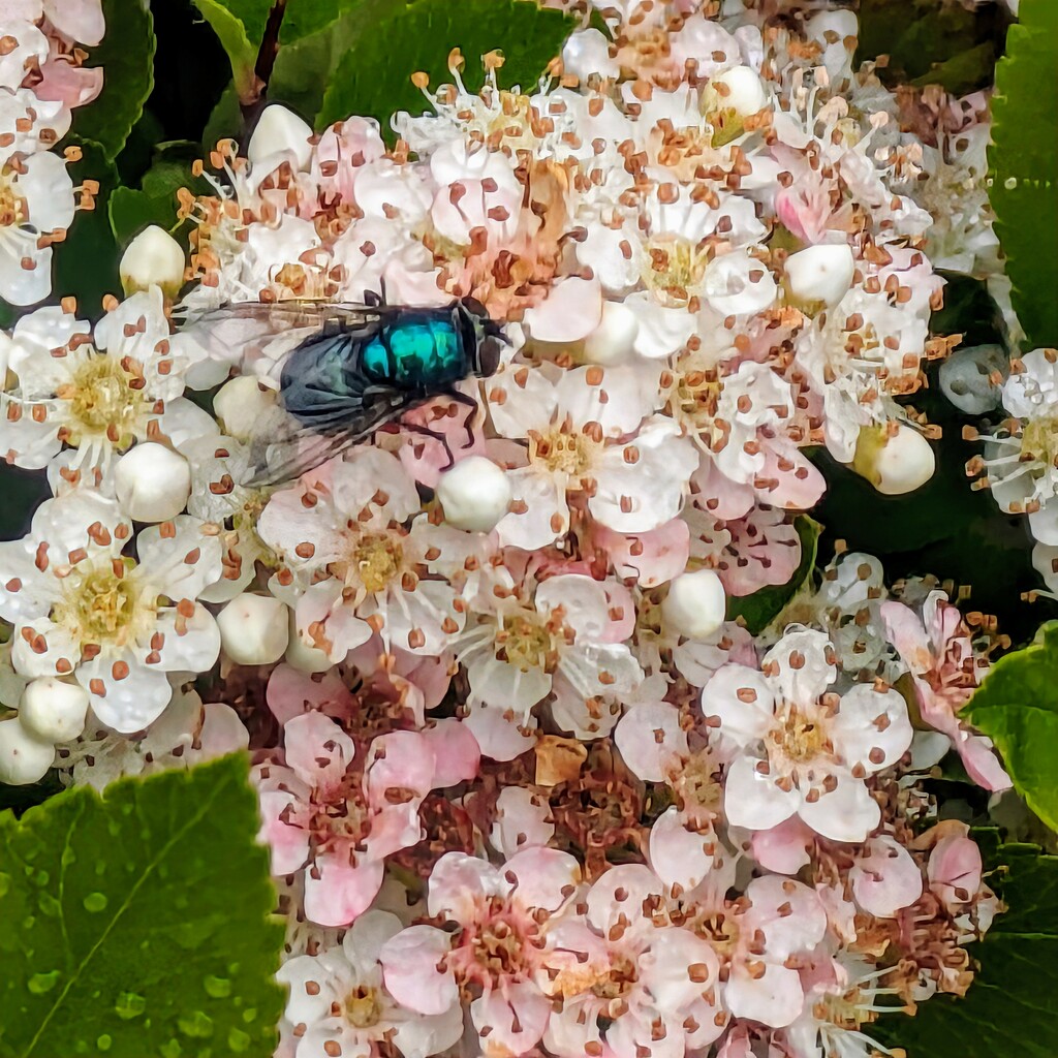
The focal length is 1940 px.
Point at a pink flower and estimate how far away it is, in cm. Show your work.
Pixel: (351, 805)
Endpoints: (275, 873), (455, 722)
Apparent size = √((455 - 275)² + (873 - 722)²) = 235 px
Actual size ≈ 1.0 cm
Depth = focal length · actual size / apparent size = 1940 · 1.0 / 235 = 8.3 cm
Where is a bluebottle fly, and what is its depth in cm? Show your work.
Pixel: (358, 372)
Endpoints: (258, 424), (497, 325)
Apparent size = √((497 - 258)² + (424 - 325)²) = 259 px
Actual size ≈ 1.1 cm
Depth = focal length · actual size / apparent size = 1940 · 1.1 / 259 = 8.2 cm
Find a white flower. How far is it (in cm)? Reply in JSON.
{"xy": [803, 740], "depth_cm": 8.6}
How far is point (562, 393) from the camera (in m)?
0.081
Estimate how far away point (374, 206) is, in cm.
8.2
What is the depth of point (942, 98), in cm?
10.1
